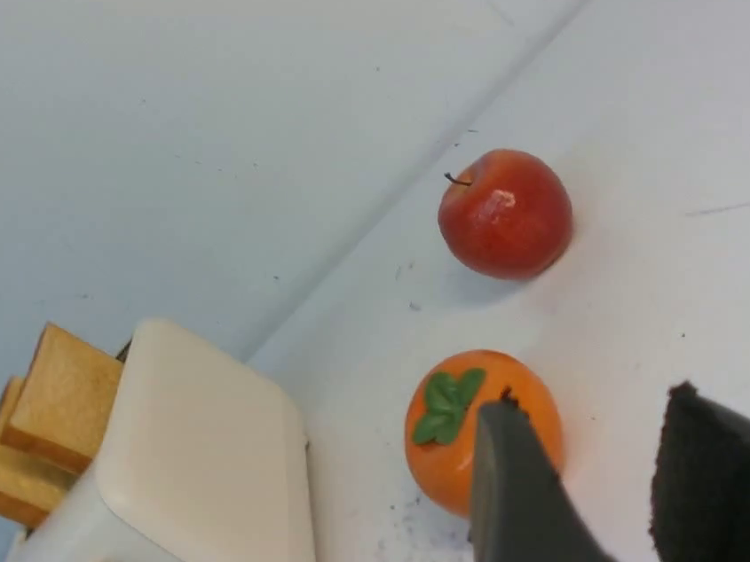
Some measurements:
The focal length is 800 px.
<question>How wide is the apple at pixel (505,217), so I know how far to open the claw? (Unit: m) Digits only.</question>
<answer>0.078</answer>
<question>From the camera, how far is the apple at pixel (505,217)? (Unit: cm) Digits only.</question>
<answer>48.5</answer>
